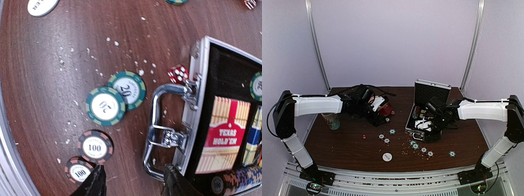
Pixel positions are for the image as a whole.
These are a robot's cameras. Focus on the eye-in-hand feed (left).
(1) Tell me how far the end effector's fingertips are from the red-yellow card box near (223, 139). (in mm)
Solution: 108
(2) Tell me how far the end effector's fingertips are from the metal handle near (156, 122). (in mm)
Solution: 58
